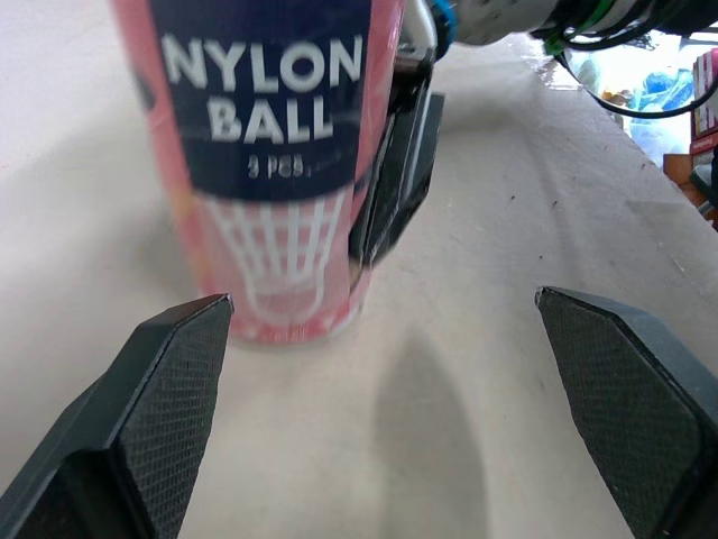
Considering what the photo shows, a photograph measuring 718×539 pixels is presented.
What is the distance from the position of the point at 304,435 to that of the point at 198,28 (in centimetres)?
9.3

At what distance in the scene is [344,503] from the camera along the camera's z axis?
10.1cm

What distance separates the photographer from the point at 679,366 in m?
0.064

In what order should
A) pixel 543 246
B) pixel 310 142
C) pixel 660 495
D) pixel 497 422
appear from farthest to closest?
1. pixel 543 246
2. pixel 497 422
3. pixel 310 142
4. pixel 660 495

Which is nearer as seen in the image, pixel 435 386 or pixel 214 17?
pixel 214 17

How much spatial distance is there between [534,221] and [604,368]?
0.117 metres

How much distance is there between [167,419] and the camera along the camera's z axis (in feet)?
0.223

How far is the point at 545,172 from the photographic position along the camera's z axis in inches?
8.35

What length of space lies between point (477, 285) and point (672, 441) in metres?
0.095

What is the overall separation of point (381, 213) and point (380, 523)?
0.076 m

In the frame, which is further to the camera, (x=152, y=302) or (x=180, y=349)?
(x=152, y=302)

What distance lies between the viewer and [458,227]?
180 millimetres

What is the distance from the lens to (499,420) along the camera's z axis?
0.116 m

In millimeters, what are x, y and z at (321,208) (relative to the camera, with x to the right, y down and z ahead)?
(-9, -14, 100)

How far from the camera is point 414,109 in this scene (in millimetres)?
140

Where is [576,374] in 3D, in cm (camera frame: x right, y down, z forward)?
(4.3, 2.1, 8.7)

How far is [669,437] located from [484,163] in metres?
0.174

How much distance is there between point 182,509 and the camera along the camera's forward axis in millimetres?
71

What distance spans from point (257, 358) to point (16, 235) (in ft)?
0.386

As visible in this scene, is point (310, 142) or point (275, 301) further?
point (275, 301)

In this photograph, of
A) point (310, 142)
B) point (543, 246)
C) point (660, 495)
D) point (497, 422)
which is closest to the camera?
point (660, 495)

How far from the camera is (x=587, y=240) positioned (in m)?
0.175

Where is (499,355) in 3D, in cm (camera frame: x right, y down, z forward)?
(4.2, 2.6, 13.2)
